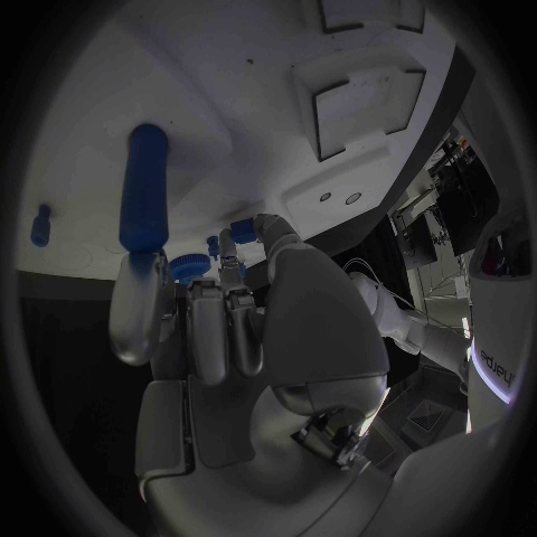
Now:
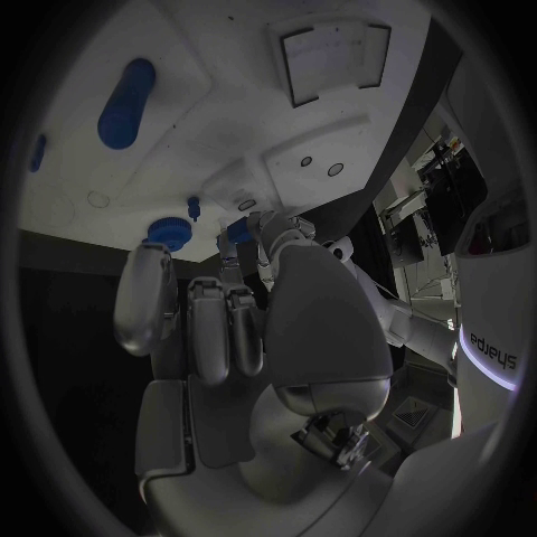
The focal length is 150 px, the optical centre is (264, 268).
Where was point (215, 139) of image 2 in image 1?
[235, 187]
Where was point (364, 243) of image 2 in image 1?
[376, 248]
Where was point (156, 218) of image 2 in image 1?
[175, 257]
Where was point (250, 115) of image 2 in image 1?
[271, 163]
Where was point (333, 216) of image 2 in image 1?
[348, 231]
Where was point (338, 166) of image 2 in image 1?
[356, 195]
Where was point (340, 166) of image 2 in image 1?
[358, 195]
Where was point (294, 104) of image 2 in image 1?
[320, 159]
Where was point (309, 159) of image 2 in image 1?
[328, 194]
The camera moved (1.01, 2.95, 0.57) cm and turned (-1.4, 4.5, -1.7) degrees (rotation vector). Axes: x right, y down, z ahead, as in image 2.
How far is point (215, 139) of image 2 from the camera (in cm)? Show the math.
Same point in image 1: (235, 187)
Lens distortion: too large to triangulate
Estimated depth ≈ 10.0 cm
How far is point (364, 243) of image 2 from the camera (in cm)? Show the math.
Same point in image 1: (376, 248)
Lens distortion: too large to triangulate
Estimated depth ≈ 133.6 cm
